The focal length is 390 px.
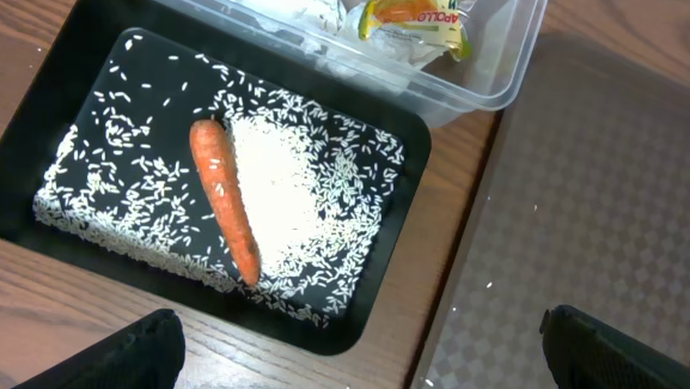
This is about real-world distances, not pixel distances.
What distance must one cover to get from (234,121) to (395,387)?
24.9 centimetres

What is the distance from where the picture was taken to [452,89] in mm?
236

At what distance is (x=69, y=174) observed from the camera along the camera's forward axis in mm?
301

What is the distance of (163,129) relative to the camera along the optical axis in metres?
0.310

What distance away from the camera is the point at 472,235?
1.070ft

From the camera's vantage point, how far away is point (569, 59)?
351 millimetres

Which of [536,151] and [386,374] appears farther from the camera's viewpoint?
[536,151]

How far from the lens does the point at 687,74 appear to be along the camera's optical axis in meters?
0.365

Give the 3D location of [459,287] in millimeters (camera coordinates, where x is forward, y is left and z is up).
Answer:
(321, -96, -78)

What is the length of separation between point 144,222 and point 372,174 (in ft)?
0.596

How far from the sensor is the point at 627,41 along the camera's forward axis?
1.188ft

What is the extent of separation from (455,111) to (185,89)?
8.32 inches

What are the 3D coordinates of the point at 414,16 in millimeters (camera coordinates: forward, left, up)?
(300, -54, 140)

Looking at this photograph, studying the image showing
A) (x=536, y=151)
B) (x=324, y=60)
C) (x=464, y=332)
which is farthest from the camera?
(x=536, y=151)

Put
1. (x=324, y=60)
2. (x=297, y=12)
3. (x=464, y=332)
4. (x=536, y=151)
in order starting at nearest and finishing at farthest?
(x=324, y=60)
(x=297, y=12)
(x=464, y=332)
(x=536, y=151)

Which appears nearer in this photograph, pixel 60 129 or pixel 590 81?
pixel 60 129

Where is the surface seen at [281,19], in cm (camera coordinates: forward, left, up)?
(23.0, 3.7, 10.3)

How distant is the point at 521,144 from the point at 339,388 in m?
0.258

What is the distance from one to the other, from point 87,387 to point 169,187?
0.260m

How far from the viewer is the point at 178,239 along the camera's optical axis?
0.994ft

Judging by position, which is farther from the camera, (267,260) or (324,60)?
(267,260)

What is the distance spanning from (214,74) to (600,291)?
1.243 ft

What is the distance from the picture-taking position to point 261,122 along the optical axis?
31.7cm
